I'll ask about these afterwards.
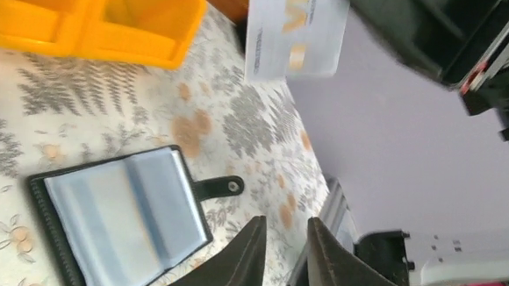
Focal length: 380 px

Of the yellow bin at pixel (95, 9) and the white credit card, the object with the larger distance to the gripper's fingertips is the yellow bin.
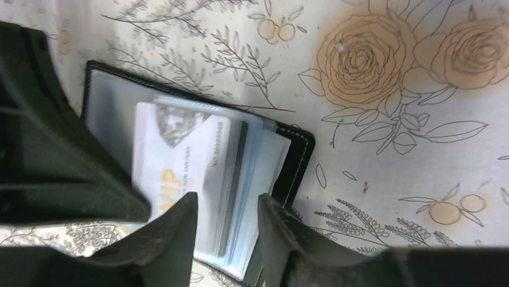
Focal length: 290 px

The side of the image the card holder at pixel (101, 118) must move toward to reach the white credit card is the right.
